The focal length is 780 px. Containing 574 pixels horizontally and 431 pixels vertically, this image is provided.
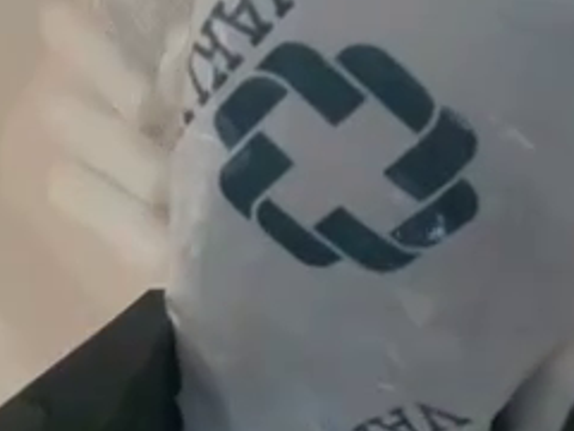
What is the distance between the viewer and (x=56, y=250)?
34.2cm

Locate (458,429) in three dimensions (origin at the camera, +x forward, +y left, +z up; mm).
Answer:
(84, -18, -23)

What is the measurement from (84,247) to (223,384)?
0.27 meters

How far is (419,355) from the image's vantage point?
0.08 m

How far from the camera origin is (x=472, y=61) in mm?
67

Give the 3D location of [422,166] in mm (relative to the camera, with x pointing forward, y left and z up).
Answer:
(72, -12, 5)

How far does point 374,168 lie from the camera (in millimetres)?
72

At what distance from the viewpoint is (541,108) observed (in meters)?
0.07

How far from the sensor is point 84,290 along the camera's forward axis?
0.34 metres

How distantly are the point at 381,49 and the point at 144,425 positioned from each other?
4.4 centimetres

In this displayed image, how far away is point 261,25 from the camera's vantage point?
6.9cm

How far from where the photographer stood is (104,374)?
0.246 feet

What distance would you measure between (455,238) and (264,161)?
0.02 m

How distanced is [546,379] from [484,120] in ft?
0.10

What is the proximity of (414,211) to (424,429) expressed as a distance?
2.6cm

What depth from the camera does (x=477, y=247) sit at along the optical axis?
0.07 meters

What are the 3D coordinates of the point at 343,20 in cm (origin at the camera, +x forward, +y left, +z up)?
(6.7, -0.5, 1.7)
